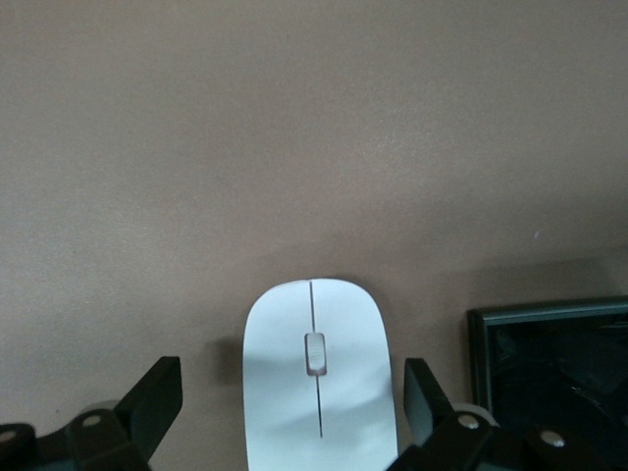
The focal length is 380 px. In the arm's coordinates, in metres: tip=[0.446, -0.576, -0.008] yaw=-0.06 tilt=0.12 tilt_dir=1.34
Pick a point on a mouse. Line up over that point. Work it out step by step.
Mouse: pixel (317, 378)
Going straight down, the gripper lands at: (293, 383)
Offset right in the image ≈ 0.010 m
Offset up in the image ≈ 0.011 m
Image right, in the arm's axes = (cos(yaw), sin(yaw)) = (cos(-0.06), sin(-0.06)) = (0.998, -0.060)
Image up, in the arm's axes = (-sin(yaw), cos(yaw)) = (0.060, 0.998)
Move = offset right × image right + offset up × image up = 0.010 × (0.998, -0.060) + 0.011 × (0.060, 0.998) = (0.011, 0.010) m
Target = tip + move = (0.446, -0.576) + (0.011, 0.010) = (0.457, -0.566) m
Length of the move = √(0.011² + 0.010²) = 0.015 m
Lined up already (within 0.02 m)? 0.015 < 0.02, so yes
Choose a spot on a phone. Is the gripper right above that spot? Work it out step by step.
Phone: pixel (555, 368)
Going straight down, the gripper lands at: (293, 383)
Offset right in the image ≈ 0.106 m
Offset up in the image ≈ 0.008 m
Image right, in the arm's axes = (cos(yaw), sin(yaw)) = (cos(-0.06), sin(-0.06)) = (0.998, -0.060)
Image up, in the arm's axes = (-sin(yaw), cos(yaw)) = (0.060, 0.998)
Move = offset right × image right + offset up × image up = 0.106 × (0.998, -0.060) + 0.008 × (0.060, 0.998) = (0.106, 0.002) m
Target = tip + move = (0.446, -0.576) + (0.106, 0.002) = (0.552, -0.574) m
Length of the move = √(0.106² + 0.002²) = 0.106 m
Lined up (within 0.02 m)? 0.106 ≥ 0.02, so no
